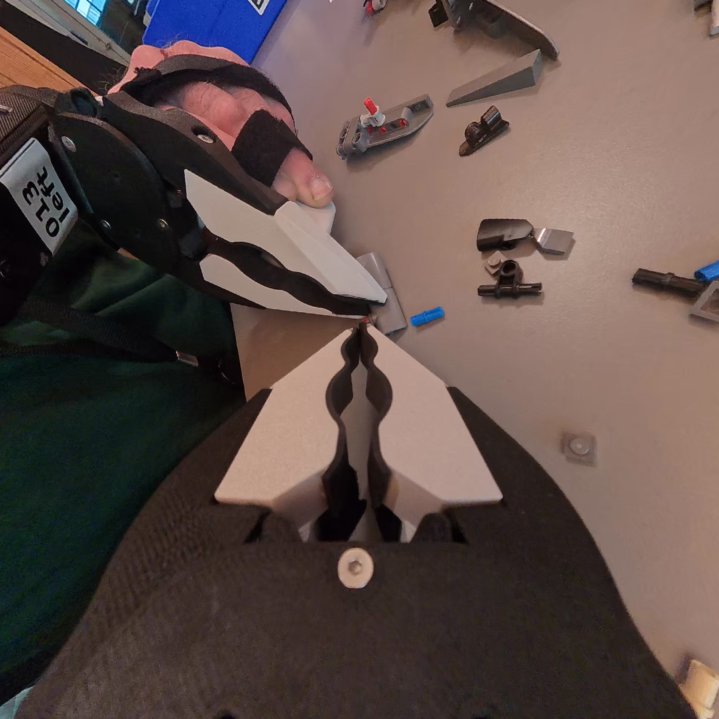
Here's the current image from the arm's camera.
(1) Given pixel (27,349) and pixel (481,233), return the one closer to the camera.
Solution: Pixel (481,233) is closest.
(2) Am I right that pixel (39,607) is closer to the camera than pixel (355,34), or not?
Solution: yes
(3) Between pixel (481,233) and pixel (338,382), how far is it? Report lengths in cm. Round it.
Solution: Roughly 10 centimeters in a straight line.
(4) What's the distance to pixel (39,690) from the camera position? Report lengths in cm. Round it.
Solution: 4 centimeters.
(5) How far off is pixel (529,193) from whoever took this picture? Report lengths in cm. Round it.
Solution: 13 centimeters from the camera.
(6) Where along the depth axis is pixel (338,382), counting from the camera? Report lengths in cm. Round it.
Solution: Approximately 10 centimeters.
